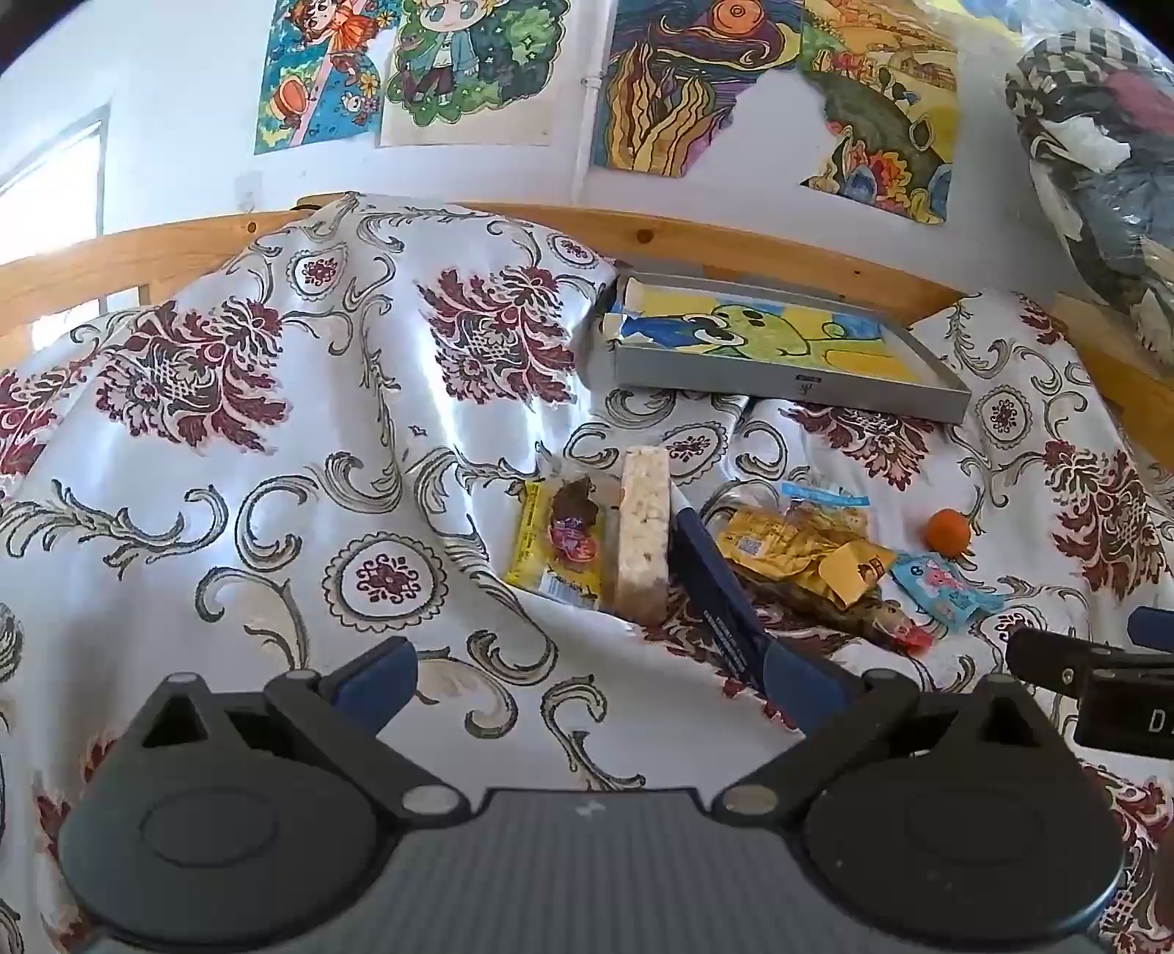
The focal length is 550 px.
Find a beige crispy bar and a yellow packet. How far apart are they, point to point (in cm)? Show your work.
Beige crispy bar: at (642, 555), depth ≈ 28.3 cm
Yellow packet: at (560, 534), depth ≈ 29.9 cm
Gap across the image ≈ 4.5 cm
Depth gap = 29.9 - 28.3 = 1.6 cm
Straight-line distance = sqrt(gap across the image^2 + depth gap^2) = sqrt(4.5^2 + 1.6^2) = 4.8 cm
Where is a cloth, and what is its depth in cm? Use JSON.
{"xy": [266, 472], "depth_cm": 27.1}
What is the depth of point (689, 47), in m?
0.525
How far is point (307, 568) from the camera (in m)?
0.243
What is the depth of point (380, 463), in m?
0.328
